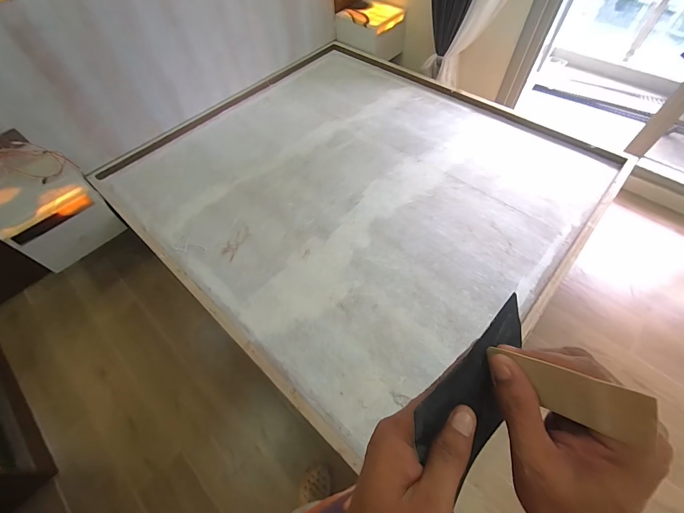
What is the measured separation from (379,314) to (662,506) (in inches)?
50.38

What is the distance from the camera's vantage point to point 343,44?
240.2cm

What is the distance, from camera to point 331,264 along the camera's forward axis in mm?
1289

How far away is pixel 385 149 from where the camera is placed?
171.7 cm

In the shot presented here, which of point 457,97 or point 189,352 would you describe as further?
point 457,97

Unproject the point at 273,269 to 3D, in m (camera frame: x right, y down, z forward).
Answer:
(-0.297, 0.057, 1.342)

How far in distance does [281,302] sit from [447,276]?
703 millimetres

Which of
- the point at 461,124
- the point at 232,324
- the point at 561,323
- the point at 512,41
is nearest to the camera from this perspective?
the point at 232,324

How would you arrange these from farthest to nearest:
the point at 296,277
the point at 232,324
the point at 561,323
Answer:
1. the point at 561,323
2. the point at 296,277
3. the point at 232,324

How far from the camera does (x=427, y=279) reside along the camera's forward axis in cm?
131.0

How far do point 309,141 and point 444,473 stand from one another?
1789mm

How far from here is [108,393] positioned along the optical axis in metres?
1.46

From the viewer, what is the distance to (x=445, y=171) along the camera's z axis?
1631 millimetres

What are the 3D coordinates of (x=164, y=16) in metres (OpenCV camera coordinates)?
(-0.903, -1.220, 1.576)

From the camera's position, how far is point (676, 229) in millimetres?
1774

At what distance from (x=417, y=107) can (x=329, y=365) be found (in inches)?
62.81

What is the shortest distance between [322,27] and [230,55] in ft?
2.64

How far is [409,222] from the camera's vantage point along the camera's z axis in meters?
1.43

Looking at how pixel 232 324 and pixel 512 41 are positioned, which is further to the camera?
pixel 512 41

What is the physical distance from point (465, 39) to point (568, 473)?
254.6 centimetres

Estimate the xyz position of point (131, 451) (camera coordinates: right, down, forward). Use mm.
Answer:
(-930, 860, 1372)

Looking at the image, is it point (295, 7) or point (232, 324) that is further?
point (295, 7)

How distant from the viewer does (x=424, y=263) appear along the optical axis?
1314 millimetres
